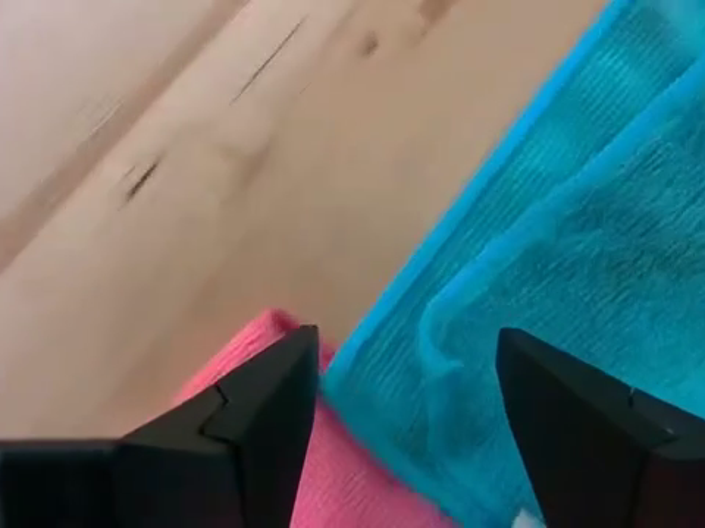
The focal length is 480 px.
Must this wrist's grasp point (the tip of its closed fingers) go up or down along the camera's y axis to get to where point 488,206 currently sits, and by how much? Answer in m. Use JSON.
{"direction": "up", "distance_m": 0.035}

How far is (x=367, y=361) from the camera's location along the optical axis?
12.3cm

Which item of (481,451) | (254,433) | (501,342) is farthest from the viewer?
(481,451)

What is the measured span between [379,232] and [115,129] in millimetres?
76

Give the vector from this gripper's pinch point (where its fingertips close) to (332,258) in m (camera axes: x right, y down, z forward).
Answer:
(-0.020, -0.021, 0.017)

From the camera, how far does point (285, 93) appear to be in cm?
12.9

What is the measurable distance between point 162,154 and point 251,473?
9.5cm

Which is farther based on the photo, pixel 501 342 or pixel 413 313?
pixel 413 313

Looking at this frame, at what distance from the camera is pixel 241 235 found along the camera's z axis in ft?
0.417

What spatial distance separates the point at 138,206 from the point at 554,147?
4.40 inches

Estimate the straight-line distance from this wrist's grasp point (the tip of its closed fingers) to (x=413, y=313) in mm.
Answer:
16

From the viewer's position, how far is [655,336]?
0.393ft

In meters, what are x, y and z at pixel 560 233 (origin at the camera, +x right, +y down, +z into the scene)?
(0.055, -0.008, 0.123)

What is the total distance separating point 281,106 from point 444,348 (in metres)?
0.077

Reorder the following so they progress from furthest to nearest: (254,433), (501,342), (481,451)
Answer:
1. (481,451)
2. (501,342)
3. (254,433)

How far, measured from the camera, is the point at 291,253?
127 mm

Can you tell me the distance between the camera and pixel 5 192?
129 millimetres

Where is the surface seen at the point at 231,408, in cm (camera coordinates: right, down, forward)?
(-1.7, 2.0, 6.7)

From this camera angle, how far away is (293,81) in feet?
0.422

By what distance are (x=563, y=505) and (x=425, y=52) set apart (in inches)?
4.39

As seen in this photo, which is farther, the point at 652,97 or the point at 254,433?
the point at 652,97

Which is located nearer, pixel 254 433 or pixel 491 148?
pixel 254 433

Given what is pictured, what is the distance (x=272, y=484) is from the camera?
0.237 feet

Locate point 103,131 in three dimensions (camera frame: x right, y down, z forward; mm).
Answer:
(-66, -35, 129)

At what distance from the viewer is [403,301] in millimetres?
124

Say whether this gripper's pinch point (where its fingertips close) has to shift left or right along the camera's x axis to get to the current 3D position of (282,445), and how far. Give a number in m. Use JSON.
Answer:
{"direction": "left", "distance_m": 0.026}
